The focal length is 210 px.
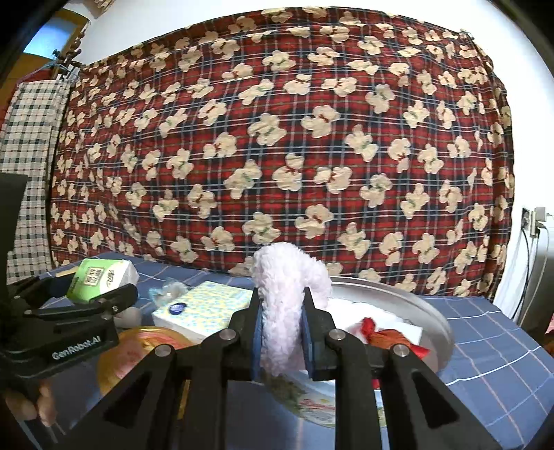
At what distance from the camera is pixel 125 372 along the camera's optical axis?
0.384 feet

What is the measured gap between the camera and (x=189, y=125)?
0.407 metres

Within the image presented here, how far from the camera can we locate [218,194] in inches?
17.25

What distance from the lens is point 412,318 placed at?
299mm

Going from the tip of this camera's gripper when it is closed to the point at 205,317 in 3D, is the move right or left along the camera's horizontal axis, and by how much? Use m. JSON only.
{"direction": "left", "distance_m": 0.089}

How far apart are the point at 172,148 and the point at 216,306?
0.388m

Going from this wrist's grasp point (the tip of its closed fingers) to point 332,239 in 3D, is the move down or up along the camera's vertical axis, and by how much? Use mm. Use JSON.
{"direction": "up", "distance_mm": 34}

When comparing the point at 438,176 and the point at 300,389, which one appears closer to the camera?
the point at 300,389

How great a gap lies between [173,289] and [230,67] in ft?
1.718

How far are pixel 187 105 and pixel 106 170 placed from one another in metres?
0.325

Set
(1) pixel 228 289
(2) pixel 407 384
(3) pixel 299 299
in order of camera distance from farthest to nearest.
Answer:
(1) pixel 228 289
(3) pixel 299 299
(2) pixel 407 384

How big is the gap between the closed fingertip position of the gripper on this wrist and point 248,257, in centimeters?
34.9

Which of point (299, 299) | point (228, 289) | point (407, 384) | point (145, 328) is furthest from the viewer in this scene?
point (228, 289)

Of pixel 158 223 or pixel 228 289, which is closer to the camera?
pixel 228 289

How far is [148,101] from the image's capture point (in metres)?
0.427

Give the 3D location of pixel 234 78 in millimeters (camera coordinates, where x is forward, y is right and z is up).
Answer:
(403, -109, 390)

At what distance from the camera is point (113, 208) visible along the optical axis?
0.496m

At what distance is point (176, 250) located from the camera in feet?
1.607

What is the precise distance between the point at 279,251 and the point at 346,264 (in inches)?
14.75

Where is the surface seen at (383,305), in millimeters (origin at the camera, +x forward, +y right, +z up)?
(348, 193, -124)

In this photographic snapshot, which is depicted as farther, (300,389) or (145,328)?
(145,328)

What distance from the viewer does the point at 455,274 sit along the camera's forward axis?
417 mm

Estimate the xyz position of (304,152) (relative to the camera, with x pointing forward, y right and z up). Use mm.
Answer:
(402, 50, 174)

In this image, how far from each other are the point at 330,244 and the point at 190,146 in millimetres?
382

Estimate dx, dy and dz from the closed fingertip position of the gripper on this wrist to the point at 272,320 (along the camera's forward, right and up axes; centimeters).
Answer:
(-3.0, -0.4, -0.4)

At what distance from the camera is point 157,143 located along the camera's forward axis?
429 millimetres

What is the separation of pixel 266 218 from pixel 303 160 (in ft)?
0.466
